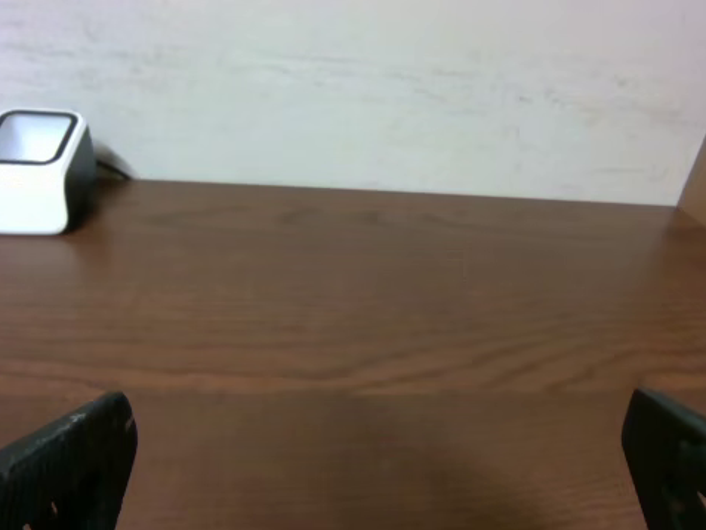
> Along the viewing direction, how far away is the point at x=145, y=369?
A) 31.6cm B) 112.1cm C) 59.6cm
A
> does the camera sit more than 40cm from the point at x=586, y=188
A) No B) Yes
B
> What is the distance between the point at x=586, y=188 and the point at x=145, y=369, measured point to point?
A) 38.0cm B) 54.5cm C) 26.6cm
B
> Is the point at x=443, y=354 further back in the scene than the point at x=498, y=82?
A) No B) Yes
A
